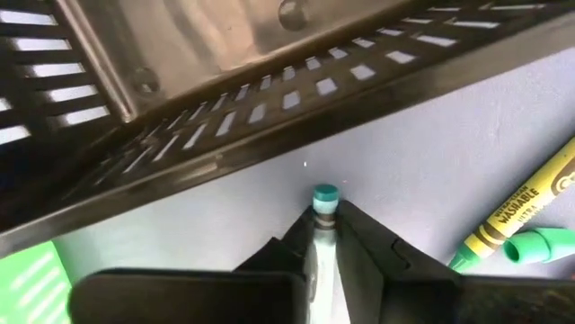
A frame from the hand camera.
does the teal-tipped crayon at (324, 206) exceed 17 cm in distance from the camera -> No
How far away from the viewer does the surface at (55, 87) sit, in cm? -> Estimated at 7.7 cm.
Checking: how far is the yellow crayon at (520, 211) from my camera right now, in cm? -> Estimated at 9.7 cm.
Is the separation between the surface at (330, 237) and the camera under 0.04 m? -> No
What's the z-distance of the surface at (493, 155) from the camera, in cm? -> About 9.6 cm from the camera.
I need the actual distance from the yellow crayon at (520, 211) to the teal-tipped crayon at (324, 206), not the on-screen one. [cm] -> approx 6.6 cm
